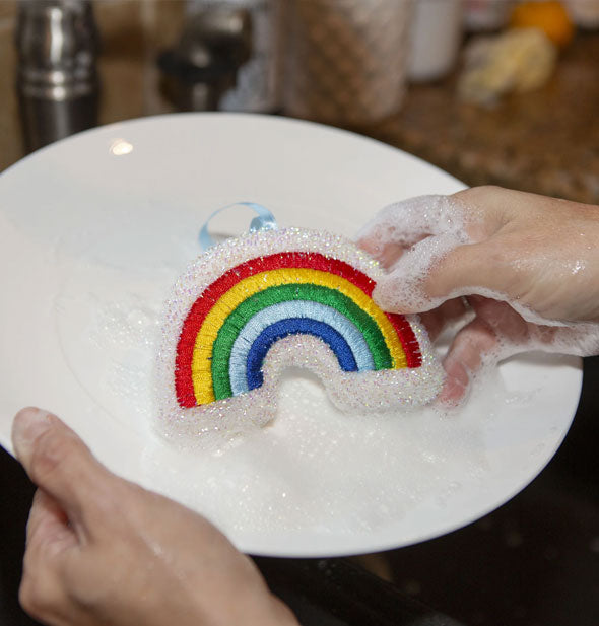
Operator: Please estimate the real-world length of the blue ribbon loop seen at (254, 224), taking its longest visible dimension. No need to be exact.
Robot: 3 centimeters.
